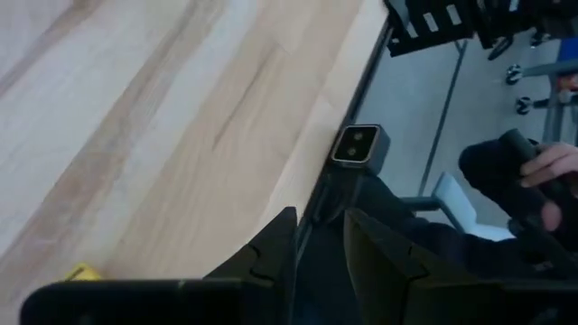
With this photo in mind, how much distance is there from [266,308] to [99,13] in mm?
207

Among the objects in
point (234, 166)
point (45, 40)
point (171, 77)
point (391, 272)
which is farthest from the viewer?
point (234, 166)

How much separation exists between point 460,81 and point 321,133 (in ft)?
8.919

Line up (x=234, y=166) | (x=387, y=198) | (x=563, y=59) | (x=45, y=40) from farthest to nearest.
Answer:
(x=563, y=59) > (x=387, y=198) > (x=234, y=166) > (x=45, y=40)

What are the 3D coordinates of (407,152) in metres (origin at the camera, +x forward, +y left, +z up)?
(1.982, -0.790, 0.092)

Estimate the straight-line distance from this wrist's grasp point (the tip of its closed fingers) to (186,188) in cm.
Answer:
13.6

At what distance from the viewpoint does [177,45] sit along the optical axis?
20.8 cm

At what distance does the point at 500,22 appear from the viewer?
549 millimetres

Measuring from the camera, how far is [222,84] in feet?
0.758

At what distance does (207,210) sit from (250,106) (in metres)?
0.093

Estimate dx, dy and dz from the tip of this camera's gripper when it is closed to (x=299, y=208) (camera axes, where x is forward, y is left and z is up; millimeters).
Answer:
(175, 2, -22)

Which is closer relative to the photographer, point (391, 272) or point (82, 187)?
point (391, 272)

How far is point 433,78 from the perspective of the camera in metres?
2.185

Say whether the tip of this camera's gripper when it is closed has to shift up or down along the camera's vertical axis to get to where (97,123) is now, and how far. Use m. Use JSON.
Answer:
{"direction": "up", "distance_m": 0.045}

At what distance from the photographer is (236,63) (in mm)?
239

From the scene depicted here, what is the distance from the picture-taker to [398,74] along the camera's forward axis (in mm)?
1886

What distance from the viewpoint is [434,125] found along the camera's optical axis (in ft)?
7.285

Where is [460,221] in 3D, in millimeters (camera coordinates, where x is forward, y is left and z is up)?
(816, -474, -157)

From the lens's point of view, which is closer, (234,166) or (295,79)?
(234,166)

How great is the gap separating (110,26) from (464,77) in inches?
117.23

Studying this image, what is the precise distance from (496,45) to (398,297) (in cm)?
75.4

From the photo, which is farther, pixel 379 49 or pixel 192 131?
pixel 379 49

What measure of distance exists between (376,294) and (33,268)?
18.6 cm

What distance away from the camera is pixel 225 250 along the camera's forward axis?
235 millimetres

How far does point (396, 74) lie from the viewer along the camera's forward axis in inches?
73.65

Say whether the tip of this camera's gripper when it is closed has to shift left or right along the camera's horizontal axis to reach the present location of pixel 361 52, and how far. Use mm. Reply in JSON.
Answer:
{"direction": "right", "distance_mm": 73}

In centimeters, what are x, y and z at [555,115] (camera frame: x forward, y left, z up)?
(324.8, -296.9, 56.9)
